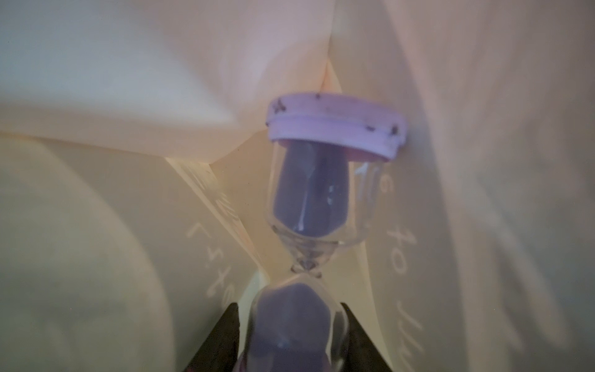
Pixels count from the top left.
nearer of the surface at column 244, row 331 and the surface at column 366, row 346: The surface at column 366, row 346
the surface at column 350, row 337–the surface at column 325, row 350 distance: 0.4 inches
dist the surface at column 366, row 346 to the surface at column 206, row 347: 2.1 inches
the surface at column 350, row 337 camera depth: 2.9 inches
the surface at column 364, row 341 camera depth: 2.8 inches
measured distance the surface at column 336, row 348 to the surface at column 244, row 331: 2.3 inches
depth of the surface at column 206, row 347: 2.7 inches
